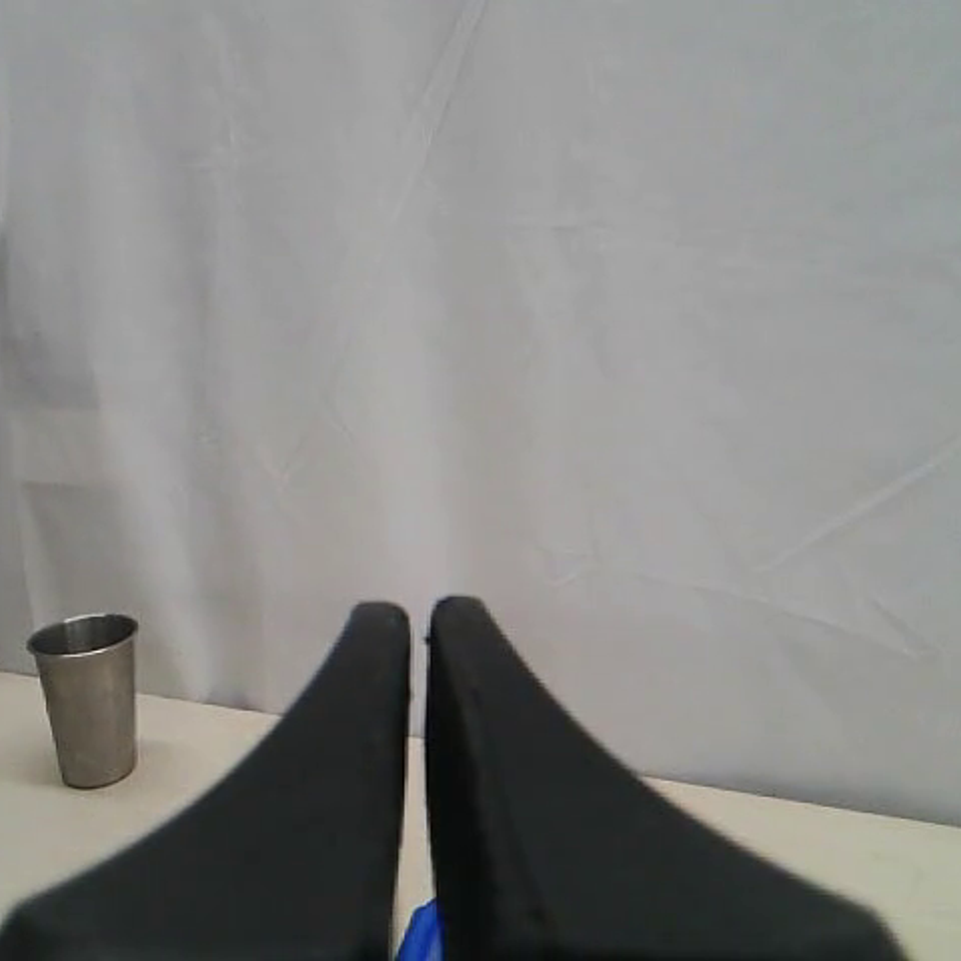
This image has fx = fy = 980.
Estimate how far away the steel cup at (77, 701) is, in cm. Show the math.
Physical span ≈ 7.1 cm
Edges: (47, 701), (135, 701)
Span in the image = 135 - 47 = 88 px
Distance = focal length * physical span / span in the image = 980 * 7.1 / 88 = 79.1 cm
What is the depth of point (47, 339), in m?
0.98
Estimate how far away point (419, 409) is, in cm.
83.8
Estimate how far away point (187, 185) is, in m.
0.88
